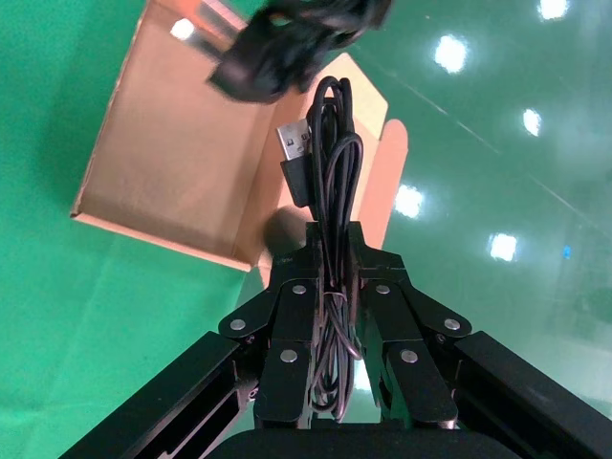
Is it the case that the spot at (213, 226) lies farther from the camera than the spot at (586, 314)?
No.
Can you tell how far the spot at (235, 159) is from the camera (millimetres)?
458 mm.
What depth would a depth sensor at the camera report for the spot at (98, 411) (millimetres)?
403 mm.
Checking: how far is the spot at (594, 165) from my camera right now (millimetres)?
979 mm.
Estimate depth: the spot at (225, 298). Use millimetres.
469 mm.
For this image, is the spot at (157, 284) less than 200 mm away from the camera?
No.
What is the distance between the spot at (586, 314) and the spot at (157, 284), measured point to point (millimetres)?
1035 mm.
